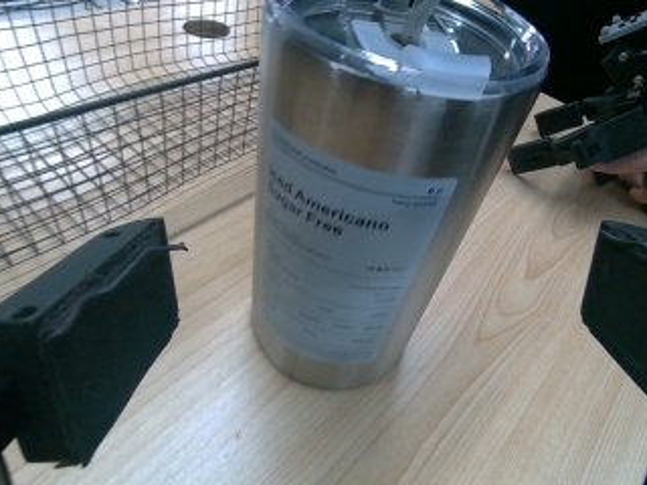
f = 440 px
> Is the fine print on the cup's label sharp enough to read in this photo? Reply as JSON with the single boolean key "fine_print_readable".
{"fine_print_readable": false}
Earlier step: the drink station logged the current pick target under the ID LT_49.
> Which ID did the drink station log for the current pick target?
The pick target was logged under the ID LT_49.
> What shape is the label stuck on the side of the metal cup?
The label is rectangular.
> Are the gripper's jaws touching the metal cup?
No, they aren't.
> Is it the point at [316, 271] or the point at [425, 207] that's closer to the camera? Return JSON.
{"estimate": "point at [425, 207]"}
